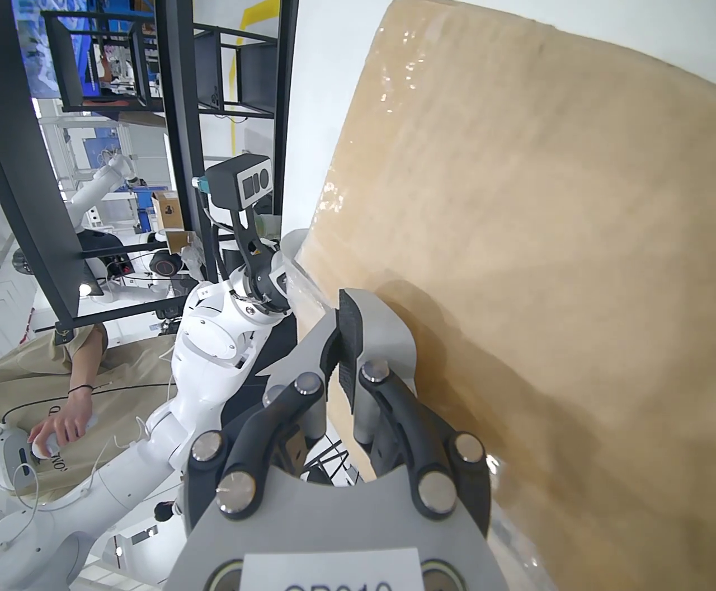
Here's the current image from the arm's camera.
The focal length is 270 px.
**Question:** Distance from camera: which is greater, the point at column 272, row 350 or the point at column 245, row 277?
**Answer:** The point at column 272, row 350

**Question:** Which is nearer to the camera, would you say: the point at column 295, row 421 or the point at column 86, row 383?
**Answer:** The point at column 295, row 421

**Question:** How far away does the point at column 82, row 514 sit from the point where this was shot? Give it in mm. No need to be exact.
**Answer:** Around 356mm

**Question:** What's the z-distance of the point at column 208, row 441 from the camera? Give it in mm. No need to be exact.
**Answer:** Around 70mm

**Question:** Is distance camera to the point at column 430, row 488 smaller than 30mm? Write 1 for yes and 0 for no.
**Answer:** 0

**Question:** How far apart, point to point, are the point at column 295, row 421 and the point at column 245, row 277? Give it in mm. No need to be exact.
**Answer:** Around 242mm

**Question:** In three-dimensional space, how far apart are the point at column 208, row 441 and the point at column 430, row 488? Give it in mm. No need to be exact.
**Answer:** Around 57mm

